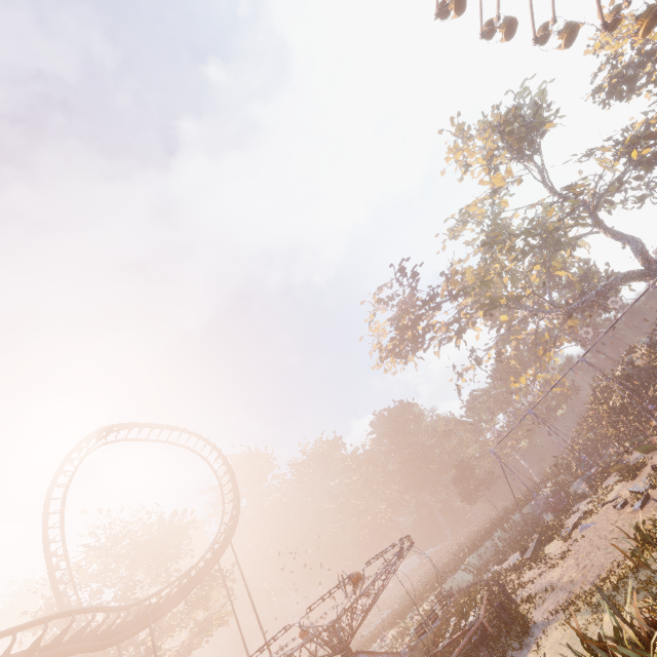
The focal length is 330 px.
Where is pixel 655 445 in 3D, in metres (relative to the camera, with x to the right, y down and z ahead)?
(19.44, 6.93, 19.53)

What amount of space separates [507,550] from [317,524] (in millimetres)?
49013

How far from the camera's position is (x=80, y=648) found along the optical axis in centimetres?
1428

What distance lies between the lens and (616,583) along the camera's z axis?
8.45m

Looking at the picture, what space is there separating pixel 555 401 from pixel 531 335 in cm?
1512

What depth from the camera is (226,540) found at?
26.0m

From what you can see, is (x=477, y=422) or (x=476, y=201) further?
(x=477, y=422)

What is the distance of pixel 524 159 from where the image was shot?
130ft

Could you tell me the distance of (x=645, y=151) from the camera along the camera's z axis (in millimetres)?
23797

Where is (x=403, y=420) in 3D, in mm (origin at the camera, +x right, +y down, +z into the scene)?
(16078, 19578, 70000)

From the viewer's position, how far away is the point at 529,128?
3628 centimetres

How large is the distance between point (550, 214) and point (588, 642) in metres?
35.6

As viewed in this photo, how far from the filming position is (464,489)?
1991 inches

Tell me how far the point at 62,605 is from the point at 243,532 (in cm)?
4473

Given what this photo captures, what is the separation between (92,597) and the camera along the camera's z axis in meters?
28.1

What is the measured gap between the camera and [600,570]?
32.8ft

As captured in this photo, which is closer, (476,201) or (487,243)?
(487,243)

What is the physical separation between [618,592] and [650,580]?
56.1 inches

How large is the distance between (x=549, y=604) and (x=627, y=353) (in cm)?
2998

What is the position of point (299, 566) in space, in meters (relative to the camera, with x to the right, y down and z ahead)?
(-5.69, 46.23, 63.91)

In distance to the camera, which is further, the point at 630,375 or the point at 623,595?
the point at 630,375

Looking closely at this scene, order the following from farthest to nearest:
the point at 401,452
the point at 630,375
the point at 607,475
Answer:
the point at 401,452 > the point at 630,375 > the point at 607,475

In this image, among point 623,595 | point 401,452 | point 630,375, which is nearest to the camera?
point 623,595
